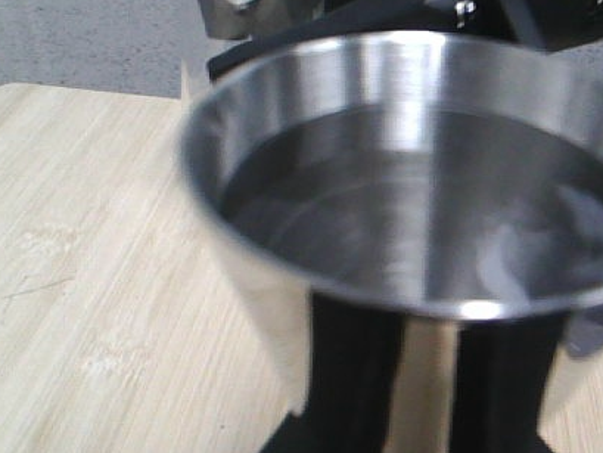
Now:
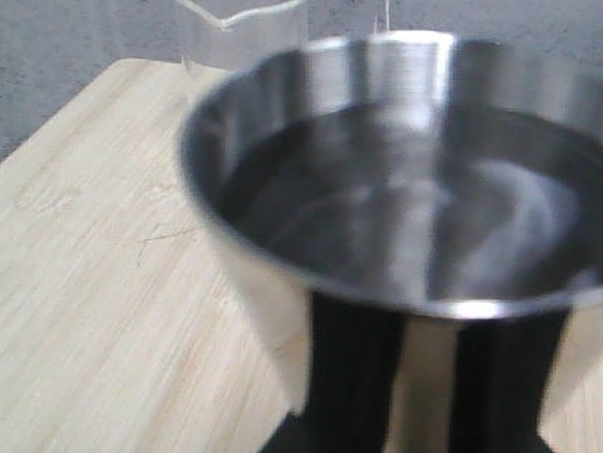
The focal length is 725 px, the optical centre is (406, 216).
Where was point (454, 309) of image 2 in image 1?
moved
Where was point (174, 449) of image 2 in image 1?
out of view
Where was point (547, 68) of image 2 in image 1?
moved
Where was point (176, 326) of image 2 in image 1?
[36, 393]
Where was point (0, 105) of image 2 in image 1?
out of view
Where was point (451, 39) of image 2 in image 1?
moved
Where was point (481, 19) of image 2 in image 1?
hidden
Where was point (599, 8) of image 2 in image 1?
hidden
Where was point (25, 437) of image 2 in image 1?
out of view
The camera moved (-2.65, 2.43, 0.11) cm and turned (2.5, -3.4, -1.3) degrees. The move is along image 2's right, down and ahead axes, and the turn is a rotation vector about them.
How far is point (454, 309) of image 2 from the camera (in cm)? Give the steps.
Match in image 1: it moved, so can't triangulate
Depth: about 5.5 cm
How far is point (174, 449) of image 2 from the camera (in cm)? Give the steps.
Match in image 1: out of view, so can't triangulate
Depth: about 17.0 cm
